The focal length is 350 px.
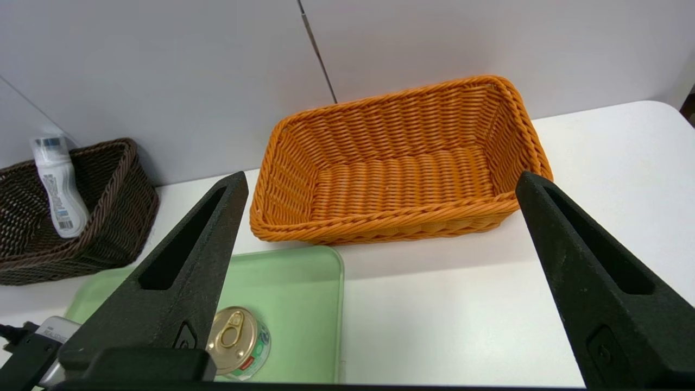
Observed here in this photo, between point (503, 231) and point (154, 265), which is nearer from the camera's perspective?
point (154, 265)

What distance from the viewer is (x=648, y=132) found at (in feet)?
1.38

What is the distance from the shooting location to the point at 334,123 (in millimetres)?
469

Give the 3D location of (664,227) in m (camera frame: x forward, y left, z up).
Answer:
(0.342, -0.308, -0.029)

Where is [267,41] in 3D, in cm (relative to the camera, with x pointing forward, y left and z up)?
(40.3, 9.5, 18.0)

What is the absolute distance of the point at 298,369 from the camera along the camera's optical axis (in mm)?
347

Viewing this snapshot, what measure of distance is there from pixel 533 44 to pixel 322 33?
23.9 centimetres

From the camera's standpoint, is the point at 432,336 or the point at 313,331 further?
the point at 313,331

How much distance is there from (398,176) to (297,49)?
19.9cm

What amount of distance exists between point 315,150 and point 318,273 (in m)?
0.18

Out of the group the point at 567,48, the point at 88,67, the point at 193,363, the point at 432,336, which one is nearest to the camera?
the point at 193,363

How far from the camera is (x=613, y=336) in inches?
2.68

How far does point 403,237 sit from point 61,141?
20.51 inches

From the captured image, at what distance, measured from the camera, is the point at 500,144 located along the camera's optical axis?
1.322 ft

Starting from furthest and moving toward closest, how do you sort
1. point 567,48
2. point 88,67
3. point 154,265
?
point 88,67
point 567,48
point 154,265

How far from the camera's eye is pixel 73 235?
528mm

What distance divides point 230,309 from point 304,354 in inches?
3.63

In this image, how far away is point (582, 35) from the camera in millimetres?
388

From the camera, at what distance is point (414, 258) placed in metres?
0.40

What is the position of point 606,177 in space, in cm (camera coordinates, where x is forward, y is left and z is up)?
(39.5, -29.0, 2.3)

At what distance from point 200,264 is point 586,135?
1.629ft

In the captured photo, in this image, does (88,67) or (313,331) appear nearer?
(313,331)

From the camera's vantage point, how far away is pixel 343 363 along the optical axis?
0.34 m
